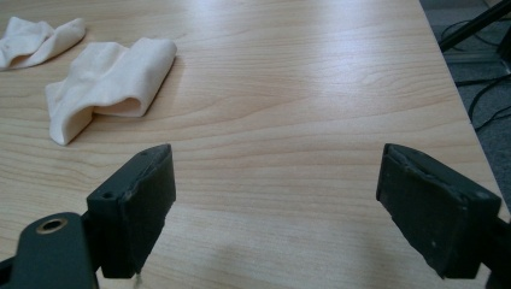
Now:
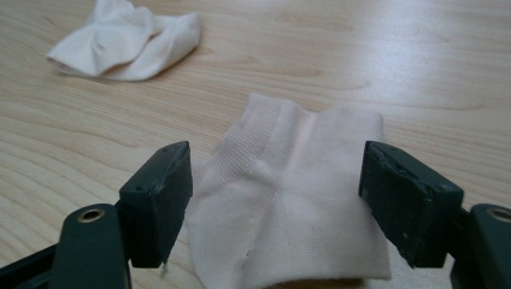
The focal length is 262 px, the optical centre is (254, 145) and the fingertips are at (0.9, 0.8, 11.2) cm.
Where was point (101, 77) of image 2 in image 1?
[11, 68]
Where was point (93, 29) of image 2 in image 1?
[6, 39]
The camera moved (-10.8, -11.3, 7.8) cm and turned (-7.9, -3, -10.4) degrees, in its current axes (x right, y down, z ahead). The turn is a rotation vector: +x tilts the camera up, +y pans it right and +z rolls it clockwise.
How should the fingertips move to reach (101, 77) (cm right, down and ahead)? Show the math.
Match in image 1: (11, 68)
Lens distortion: small
Corrected for the turn = (11, 68) rotated by (7.9, 3, 10.4) degrees = (42, -12)
Parallax in y = -12 - 77 = -89 px
Pixels from centre = -12 - 145 = -157 px
Depth = (focal length * move down - pixels from centre * move ahead) / parallax = (262 * (-11.3) - (-157) * 7.8) / (-89) = (-2960.6 - (-1224.6)) / (-89) = -1736 / (-89) = 19.5 cm
Right of the camera = (x - centre x) * depth / focal length = (101 - 254) * 19.5 / 262 = -11.4 cm
Down from the camera = (y - centre y) * depth / focal length = (77 - 145) * 19.5 / 262 = -5.1 cm
Offset = (right, down, depth) - fingertips = (-11.4, -5.1, 19.5) - (0.9, 0.8, 11.2) = (-12.3, -5.9, 8.3) cm
If I closed now, would that point be between the fingertips? no
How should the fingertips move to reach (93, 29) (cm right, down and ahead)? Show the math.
Match in image 1: (6, 39)
Lens distortion: small
Corrected for the turn = (6, 39) rotated by (7.9, 3, 10.4) degrees = (39, -44)
Parallax in y = -44 - 29 = -73 px
Pixels from centre = -44 - 145 = -189 px
Depth = (focal length * move down - pixels from centre * move ahead) / parallax = (262 * (-11.3) - (-189) * 7.8) / (-73) = (-2960.6 - (-1474.2)) / (-73) = -1486.4 / (-73) = 20.4 cm
Right of the camera: about -12.7 cm
Down from the camera: about -9.1 cm
Offset = (right, down, depth) - fingertips = (-12.7, -9.1, 20.4) - (0.9, 0.8, 11.2) = (-13.6, -9.9, 9.2) cm
If I closed now, would that point be between the fingertips? no
